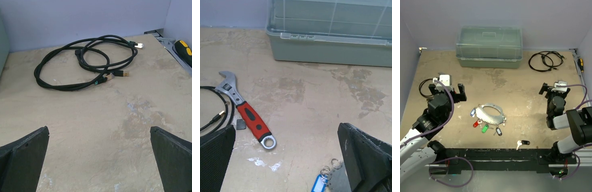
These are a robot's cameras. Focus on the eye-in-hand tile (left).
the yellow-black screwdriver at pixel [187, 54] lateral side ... right
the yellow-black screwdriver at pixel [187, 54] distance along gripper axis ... 0.293 m
